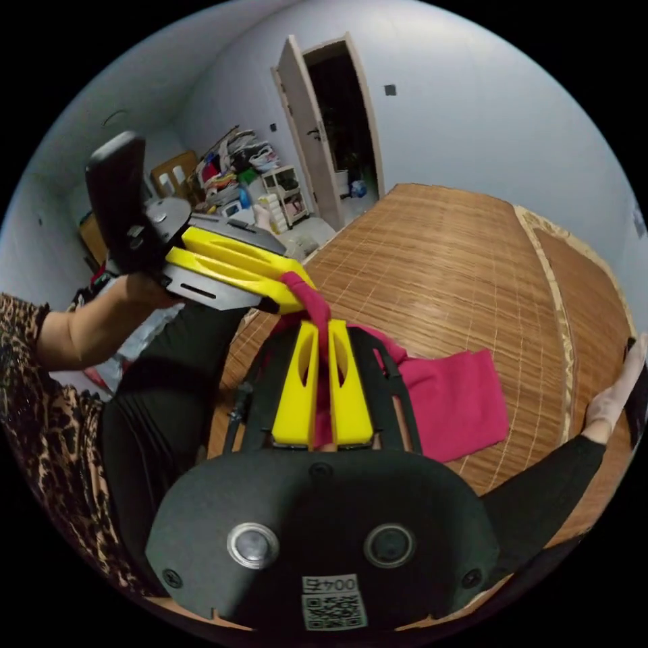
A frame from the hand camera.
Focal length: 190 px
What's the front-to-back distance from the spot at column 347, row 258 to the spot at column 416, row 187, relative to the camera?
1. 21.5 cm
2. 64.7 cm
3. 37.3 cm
3.
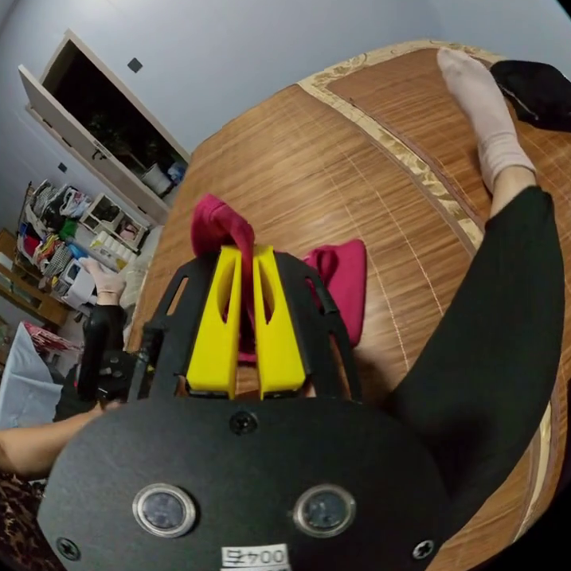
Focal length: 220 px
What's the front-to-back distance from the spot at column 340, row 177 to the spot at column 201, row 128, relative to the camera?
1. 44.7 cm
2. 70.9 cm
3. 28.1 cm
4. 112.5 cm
4.
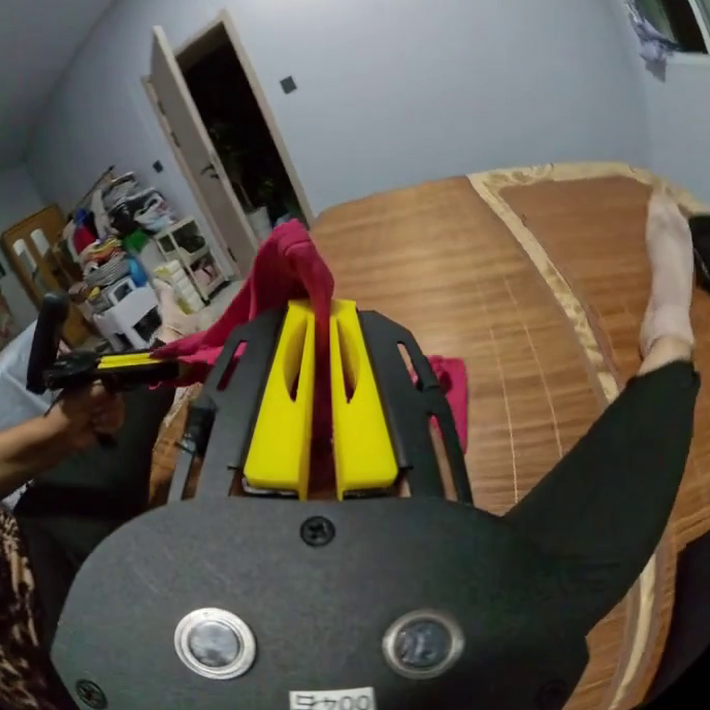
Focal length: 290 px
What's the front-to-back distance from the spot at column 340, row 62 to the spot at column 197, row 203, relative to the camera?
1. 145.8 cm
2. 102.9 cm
2.
